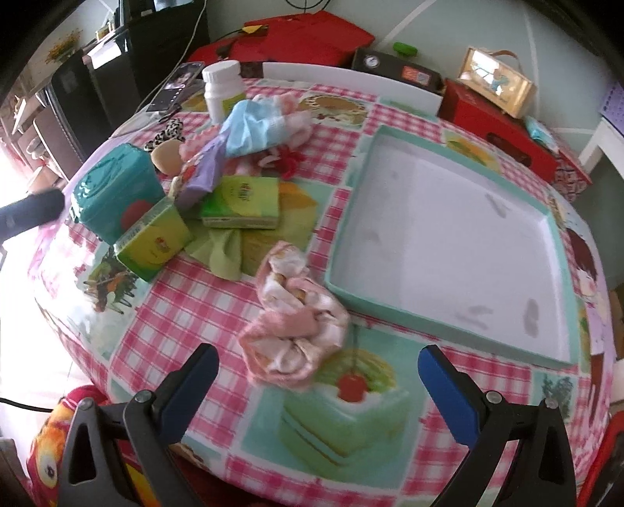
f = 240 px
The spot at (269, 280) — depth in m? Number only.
0.160
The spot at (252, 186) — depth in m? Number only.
0.191
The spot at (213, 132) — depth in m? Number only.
0.229
